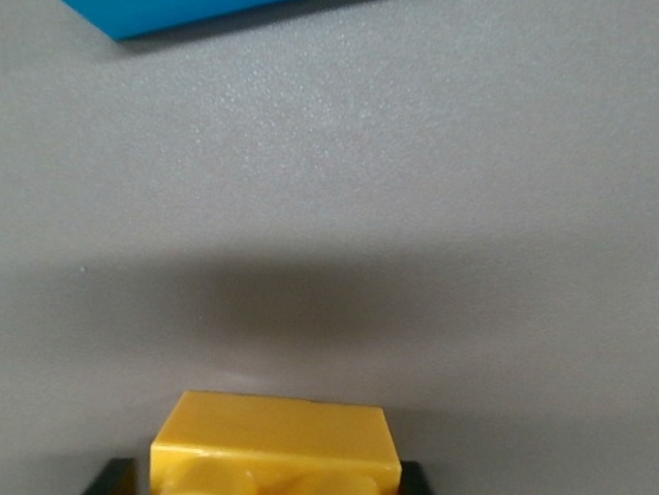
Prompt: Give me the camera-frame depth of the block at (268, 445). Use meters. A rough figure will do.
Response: ~0.13 meters

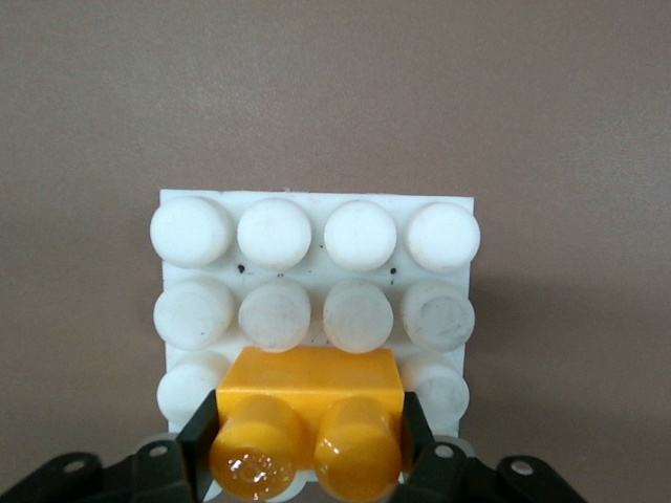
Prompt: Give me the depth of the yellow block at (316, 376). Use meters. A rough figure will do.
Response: ~0.14 meters

